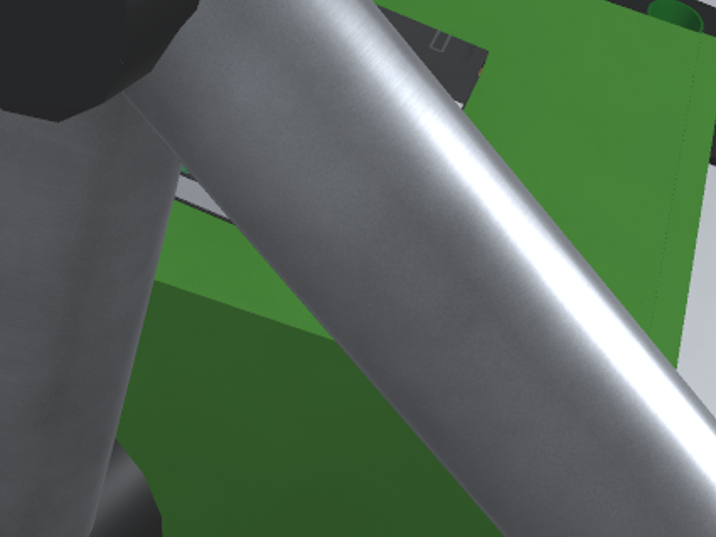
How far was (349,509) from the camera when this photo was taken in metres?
0.947

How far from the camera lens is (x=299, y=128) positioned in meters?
0.582

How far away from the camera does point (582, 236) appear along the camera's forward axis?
3.139 feet

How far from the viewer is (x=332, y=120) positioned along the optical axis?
58.2cm

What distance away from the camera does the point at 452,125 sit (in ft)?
1.980

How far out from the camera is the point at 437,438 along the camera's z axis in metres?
0.620

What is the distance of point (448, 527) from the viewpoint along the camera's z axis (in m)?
0.940

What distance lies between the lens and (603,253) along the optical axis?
952 mm

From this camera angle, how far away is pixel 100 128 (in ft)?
2.038

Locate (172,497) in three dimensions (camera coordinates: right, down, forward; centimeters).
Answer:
(-8.9, 11.0, 97.0)
